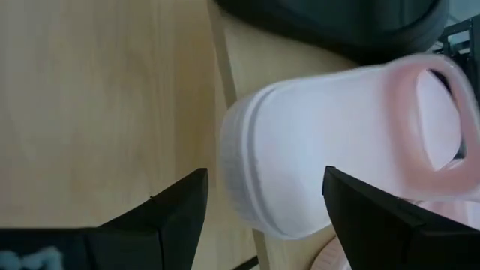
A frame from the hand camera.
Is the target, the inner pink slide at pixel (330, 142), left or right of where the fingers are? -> The answer is right.
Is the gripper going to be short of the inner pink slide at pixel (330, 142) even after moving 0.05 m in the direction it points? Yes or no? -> No.
